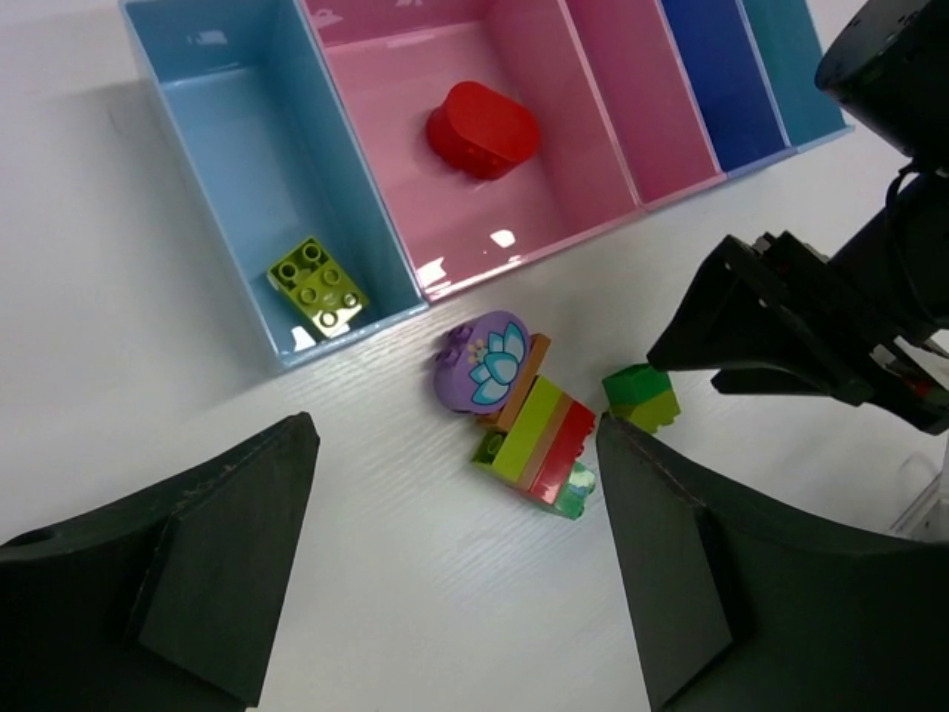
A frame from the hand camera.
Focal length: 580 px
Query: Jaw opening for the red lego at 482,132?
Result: 6.2 centimeters.
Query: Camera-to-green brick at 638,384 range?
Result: 38.1 centimeters.
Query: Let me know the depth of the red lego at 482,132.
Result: 34.1 centimeters.
